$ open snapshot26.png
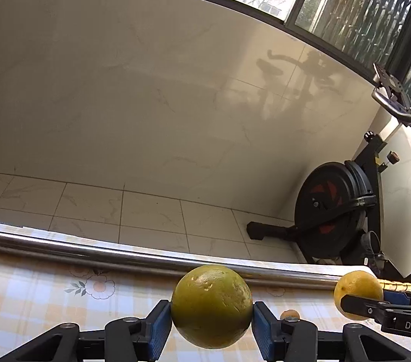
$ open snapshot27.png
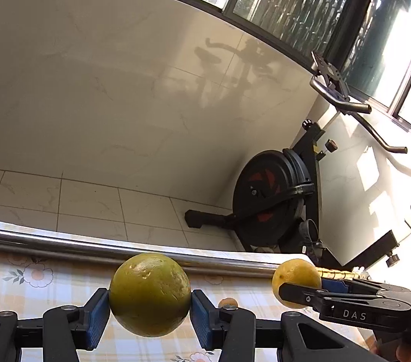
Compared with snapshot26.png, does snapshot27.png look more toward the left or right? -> right
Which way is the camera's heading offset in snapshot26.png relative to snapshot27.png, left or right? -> left
